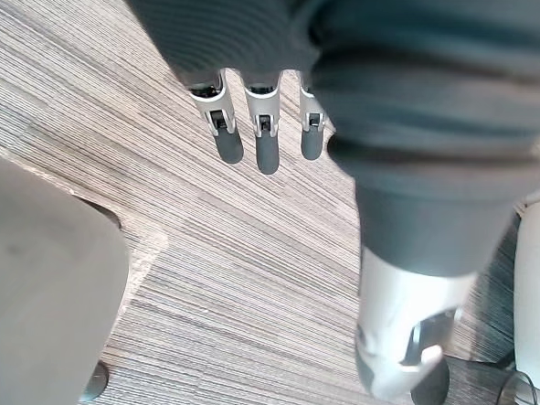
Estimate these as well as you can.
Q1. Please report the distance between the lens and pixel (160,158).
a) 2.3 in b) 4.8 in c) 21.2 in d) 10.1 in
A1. c)

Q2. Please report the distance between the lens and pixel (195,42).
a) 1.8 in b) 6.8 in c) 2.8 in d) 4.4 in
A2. c)

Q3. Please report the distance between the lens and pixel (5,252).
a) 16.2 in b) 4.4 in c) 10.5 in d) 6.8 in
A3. d)

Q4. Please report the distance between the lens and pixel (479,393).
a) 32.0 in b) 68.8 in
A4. a)

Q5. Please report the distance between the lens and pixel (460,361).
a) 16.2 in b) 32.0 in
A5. b)

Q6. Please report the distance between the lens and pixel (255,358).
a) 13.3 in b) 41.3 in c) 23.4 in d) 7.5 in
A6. c)

